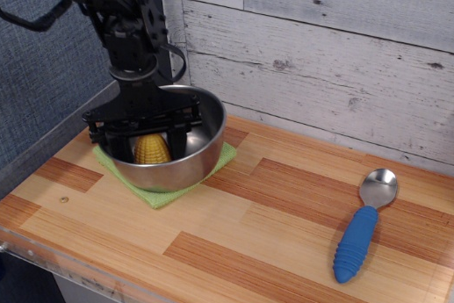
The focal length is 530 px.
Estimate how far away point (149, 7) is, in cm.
39.0
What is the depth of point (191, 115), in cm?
48.6
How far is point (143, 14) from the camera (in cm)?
38.5
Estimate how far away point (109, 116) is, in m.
0.460
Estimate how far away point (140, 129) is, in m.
0.480
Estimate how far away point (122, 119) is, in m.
0.460
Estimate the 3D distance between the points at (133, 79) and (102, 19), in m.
0.050
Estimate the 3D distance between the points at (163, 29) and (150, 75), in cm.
4.1
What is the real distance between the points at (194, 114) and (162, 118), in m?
0.030
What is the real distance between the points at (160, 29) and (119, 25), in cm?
3.2
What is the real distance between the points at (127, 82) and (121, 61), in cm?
1.7
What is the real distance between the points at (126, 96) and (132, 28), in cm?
5.8
